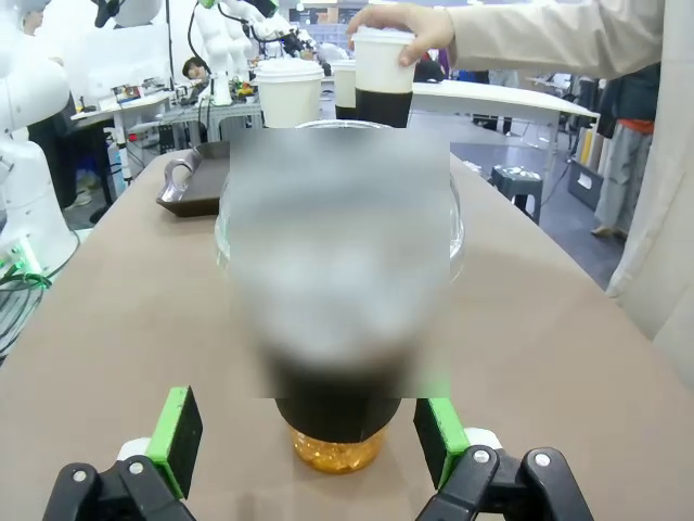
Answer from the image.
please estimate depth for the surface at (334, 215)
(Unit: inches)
4.6 inches.
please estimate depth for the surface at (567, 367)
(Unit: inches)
10.5 inches.
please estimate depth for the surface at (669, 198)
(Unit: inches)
11.1 inches.
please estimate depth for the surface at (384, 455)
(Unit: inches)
8.4 inches.
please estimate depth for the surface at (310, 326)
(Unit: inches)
5.0 inches.
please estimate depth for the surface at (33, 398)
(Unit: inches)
8.9 inches.
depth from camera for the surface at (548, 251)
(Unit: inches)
16.3 inches.
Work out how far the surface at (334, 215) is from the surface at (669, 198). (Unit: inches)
14.1 inches.
